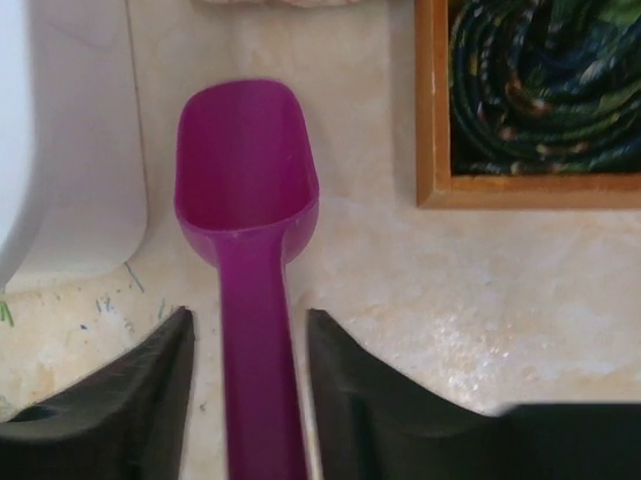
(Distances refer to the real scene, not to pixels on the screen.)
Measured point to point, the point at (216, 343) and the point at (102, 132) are 0.115 metres apart.
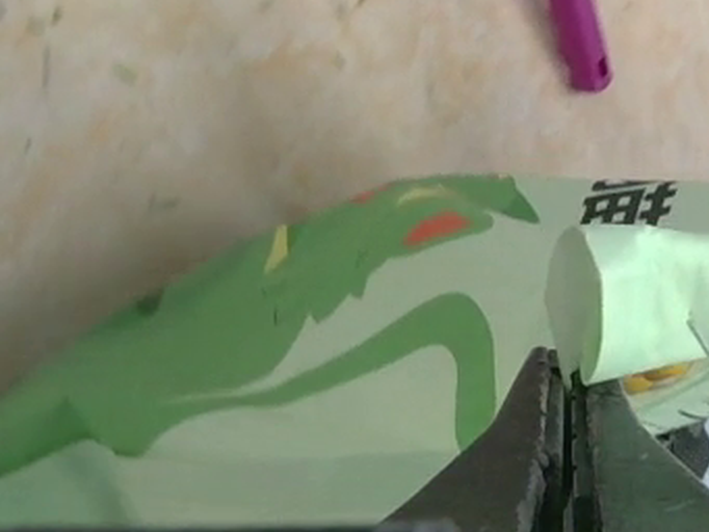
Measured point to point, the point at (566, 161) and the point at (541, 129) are 0.029 metres apart.
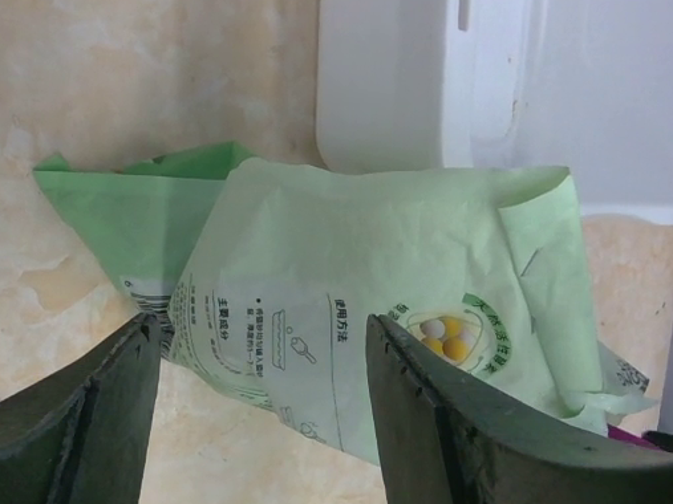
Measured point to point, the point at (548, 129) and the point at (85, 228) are 0.420 metres apart.
